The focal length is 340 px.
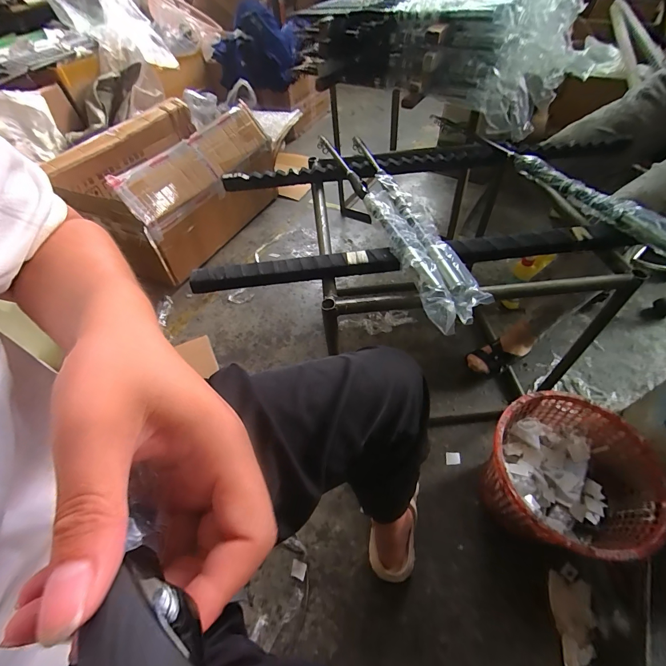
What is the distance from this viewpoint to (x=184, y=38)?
159.8cm

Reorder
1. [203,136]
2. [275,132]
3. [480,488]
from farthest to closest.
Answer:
[275,132] → [203,136] → [480,488]

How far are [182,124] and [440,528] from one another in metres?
1.858

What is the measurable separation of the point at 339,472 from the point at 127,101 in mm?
1691

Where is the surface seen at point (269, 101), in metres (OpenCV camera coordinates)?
(-0.351, -1.275, 1.858)

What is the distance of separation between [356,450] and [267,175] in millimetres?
651

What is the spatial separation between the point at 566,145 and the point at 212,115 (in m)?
1.660

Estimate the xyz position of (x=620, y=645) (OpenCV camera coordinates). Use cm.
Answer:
(52.7, 57.4, 61.8)

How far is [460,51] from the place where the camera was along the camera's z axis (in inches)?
34.83

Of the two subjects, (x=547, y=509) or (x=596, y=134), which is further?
(x=596, y=134)

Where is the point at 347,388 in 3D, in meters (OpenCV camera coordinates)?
(0.019, 0.073, 0.441)

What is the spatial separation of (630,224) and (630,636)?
742 millimetres

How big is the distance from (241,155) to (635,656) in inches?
69.58

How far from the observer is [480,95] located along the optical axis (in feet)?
2.982

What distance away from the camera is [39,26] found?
1.429 meters

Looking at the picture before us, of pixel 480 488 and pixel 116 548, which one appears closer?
pixel 116 548

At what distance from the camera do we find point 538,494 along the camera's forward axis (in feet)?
2.160

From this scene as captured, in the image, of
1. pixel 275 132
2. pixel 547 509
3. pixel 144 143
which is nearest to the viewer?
pixel 547 509

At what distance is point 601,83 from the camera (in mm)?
1380

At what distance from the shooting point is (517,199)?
1360 mm

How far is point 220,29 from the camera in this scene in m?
1.697

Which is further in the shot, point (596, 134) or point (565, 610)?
point (596, 134)

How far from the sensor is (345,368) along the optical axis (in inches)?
18.27
